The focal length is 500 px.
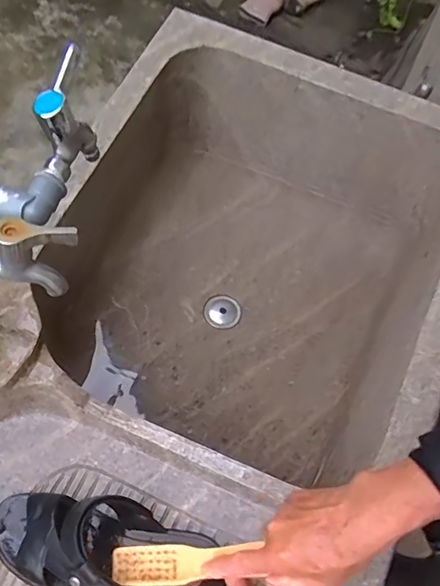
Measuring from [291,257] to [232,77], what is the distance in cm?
30.6

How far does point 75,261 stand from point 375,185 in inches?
20.51

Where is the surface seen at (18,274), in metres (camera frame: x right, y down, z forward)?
(-0.172, -0.014, 0.409)

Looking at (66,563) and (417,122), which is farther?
(417,122)

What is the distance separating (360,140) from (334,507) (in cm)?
64.2

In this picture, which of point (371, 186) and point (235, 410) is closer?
point (235, 410)

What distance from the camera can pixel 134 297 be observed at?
32.50 inches

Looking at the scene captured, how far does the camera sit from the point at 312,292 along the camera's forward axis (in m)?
0.92

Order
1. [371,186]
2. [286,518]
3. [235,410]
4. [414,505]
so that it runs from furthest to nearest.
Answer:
1. [371,186]
2. [235,410]
3. [286,518]
4. [414,505]

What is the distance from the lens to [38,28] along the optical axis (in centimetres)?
246.6

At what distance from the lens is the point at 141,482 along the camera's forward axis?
1.840 ft

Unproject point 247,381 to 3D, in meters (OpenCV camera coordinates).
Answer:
(0.040, 0.149, 0.812)

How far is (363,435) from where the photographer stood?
0.62m

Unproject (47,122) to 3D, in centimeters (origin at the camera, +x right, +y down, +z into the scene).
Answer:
(-14.6, -13.7, 42.7)

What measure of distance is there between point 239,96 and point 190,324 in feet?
1.23

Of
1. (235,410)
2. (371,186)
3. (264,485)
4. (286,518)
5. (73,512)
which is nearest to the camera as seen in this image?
(286,518)

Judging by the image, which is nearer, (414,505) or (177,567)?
(414,505)

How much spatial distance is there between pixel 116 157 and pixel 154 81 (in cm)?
12.1

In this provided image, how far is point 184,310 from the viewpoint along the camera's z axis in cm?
84.5

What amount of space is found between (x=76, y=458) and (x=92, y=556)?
4.99 inches

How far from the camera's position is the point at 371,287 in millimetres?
924

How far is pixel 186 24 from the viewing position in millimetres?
850

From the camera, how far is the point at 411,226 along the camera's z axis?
944mm
